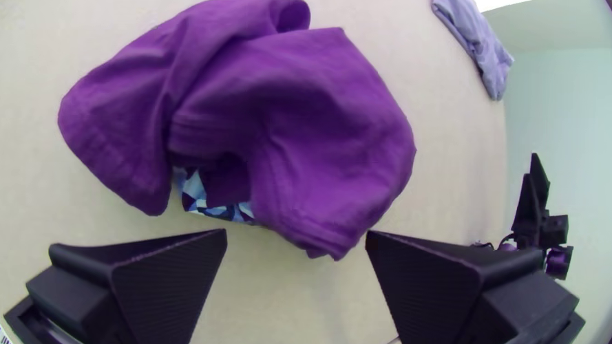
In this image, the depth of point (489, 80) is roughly 390 millimeters.
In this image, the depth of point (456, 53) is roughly 356 millimeters.
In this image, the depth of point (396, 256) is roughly 80 millimeters.
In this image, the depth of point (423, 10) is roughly 311 millimeters.
